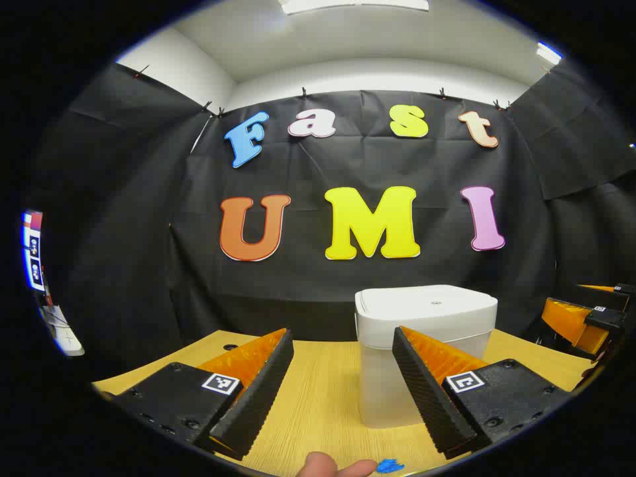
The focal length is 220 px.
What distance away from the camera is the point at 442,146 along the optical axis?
69.4cm

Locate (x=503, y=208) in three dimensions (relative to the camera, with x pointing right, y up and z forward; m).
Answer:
(0.727, 0.145, 0.595)

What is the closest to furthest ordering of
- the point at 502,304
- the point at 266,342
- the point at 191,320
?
the point at 266,342 → the point at 502,304 → the point at 191,320

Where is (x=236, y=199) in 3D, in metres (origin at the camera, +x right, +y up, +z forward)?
(-0.323, 0.175, 0.780)

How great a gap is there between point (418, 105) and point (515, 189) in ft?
2.048

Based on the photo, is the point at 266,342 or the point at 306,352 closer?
the point at 266,342

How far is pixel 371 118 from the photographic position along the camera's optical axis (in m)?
0.749

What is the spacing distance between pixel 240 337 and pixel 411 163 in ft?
3.189

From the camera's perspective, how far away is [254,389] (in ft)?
0.227

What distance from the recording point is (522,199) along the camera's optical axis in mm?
547

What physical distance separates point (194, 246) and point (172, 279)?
0.636 ft

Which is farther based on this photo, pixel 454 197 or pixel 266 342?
pixel 454 197

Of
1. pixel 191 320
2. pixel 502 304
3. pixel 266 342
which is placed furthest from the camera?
pixel 191 320

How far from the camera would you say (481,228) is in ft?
2.009

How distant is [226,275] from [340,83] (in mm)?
1170

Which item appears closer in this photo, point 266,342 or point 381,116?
point 266,342

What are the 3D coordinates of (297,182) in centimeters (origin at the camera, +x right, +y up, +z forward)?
(-8.1, 23.4, 75.7)

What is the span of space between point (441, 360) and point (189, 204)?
3.163ft

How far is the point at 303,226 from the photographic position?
0.726 meters

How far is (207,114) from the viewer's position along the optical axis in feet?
2.888

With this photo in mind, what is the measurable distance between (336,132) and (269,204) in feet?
1.396

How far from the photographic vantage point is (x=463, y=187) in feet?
2.140

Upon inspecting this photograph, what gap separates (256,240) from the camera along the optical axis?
0.745m
